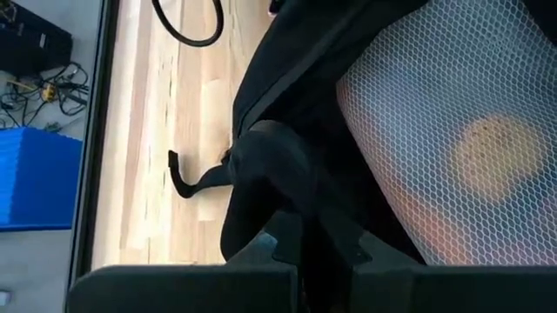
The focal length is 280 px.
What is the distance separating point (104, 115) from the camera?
1.438 ft

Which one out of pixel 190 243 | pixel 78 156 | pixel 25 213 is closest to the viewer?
pixel 190 243

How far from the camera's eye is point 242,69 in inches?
13.98

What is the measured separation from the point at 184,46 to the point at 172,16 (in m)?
0.063

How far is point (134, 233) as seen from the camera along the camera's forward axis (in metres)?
0.374

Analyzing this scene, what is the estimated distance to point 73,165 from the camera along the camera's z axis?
131.5cm

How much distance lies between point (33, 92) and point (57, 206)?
1519mm

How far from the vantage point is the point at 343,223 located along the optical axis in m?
0.079

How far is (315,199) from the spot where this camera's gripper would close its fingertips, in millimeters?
14

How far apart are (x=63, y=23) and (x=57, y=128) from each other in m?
0.883

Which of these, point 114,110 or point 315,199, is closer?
point 315,199

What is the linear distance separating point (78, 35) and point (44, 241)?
1.493m

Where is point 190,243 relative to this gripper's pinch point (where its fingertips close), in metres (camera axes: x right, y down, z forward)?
(-0.119, 0.083, 0.227)

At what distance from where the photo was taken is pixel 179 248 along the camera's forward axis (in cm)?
34.2

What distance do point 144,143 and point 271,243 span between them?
385 mm

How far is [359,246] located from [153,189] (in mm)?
363

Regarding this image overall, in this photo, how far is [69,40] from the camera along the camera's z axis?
6.819ft

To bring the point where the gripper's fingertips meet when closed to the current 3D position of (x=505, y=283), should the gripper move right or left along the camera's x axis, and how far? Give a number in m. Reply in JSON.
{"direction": "right", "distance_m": 0.019}

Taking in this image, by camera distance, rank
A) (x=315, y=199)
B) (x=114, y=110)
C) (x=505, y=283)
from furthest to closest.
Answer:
(x=114, y=110) > (x=315, y=199) > (x=505, y=283)

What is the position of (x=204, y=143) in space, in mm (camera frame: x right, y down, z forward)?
(-95, -20, 355)

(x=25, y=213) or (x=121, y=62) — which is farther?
(x=25, y=213)

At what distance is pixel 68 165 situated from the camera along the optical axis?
1.291m

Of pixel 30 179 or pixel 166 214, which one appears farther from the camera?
pixel 30 179

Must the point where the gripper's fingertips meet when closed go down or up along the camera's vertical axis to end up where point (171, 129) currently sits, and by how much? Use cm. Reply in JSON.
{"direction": "up", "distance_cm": 6.0}

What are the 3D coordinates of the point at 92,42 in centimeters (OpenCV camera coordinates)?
(-134.8, -83.9, 199.8)

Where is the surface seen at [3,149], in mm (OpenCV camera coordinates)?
(-1148, -37, 1157)

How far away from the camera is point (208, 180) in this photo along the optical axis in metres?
0.334
